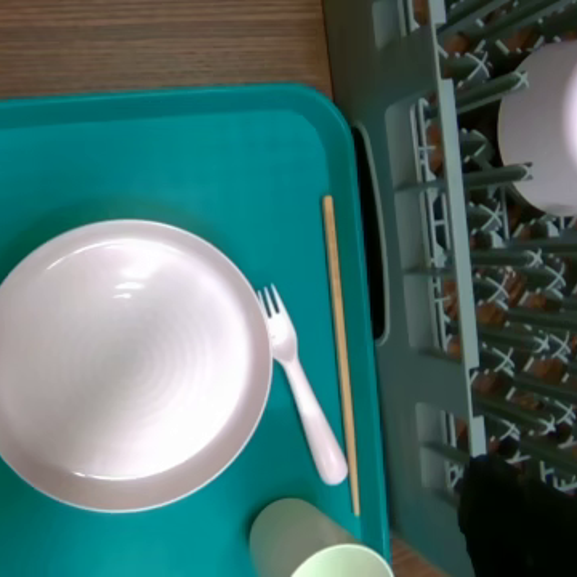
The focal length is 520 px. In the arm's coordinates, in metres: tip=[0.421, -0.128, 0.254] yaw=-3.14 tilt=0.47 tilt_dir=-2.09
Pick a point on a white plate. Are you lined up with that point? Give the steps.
White plate: at (125, 363)
Spot straight below the gripper: (117, 320)
Offset right in the image ≈ 0.006 m
Offset up in the image ≈ -0.028 m
Image right, in the arm's axes = (cos(yaw), sin(yaw)) = (cos(-3.14), sin(-3.14)) = (-1.000, -0.002)
Image up, in the arm's axes = (-sin(yaw), cos(yaw)) = (0.002, -1.000)
Move = offset right × image right + offset up × image up = 0.006 × (-1.000, -0.002) + (-0.028) × (0.002, -1.000) = (-0.006, 0.028) m
New position = tip + move = (0.421, -0.128) + (-0.006, 0.028) = (0.415, -0.100) m
Length of the move = √((-0.006)² + 0.028²) = 0.029 m
Lined up (within 0.02 m)? 0.029 ≥ 0.02, so no
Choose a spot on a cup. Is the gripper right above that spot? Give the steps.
Cup: at (300, 545)
Spot straight below the gripper: (117, 320)
Offset right in the image ≈ 0.103 m
Offset up in the image ≈ -0.129 m
Image right, in the arm's axes = (cos(yaw), sin(yaw)) = (cos(-3.14), sin(-3.14)) = (-1.000, -0.002)
Image up, in the arm's axes = (-sin(yaw), cos(yaw)) = (0.002, -1.000)
Move = offset right × image right + offset up × image up = 0.103 × (-1.000, -0.002) + (-0.129) × (0.002, -1.000) = (-0.103, 0.129) m
New position = tip + move = (0.421, -0.128) + (-0.103, 0.129) = (0.318, 0.001) m
Length of the move = √((-0.103)² + 0.129²) = 0.165 m
Lined up (within 0.02 m)? 0.165 ≥ 0.02, so no
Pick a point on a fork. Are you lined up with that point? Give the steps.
Fork: at (326, 449)
Spot straight below the gripper: (117, 320)
Offset right in the image ≈ 0.148 m
Offset up in the image ≈ -0.095 m
Image right, in the arm's axes = (cos(yaw), sin(yaw)) = (cos(-3.14), sin(-3.14)) = (-1.000, -0.002)
Image up, in the arm's axes = (-sin(yaw), cos(yaw)) = (0.002, -1.000)
Move = offset right × image right + offset up × image up = 0.148 × (-1.000, -0.002) + (-0.095) × (0.002, -1.000) = (-0.148, 0.095) m
New position = tip + move = (0.421, -0.128) + (-0.148, 0.095) = (0.273, -0.033) m
Length of the move = √((-0.148)² + 0.095²) = 0.176 m
Lined up (within 0.02 m)? 0.176 ≥ 0.02, so no
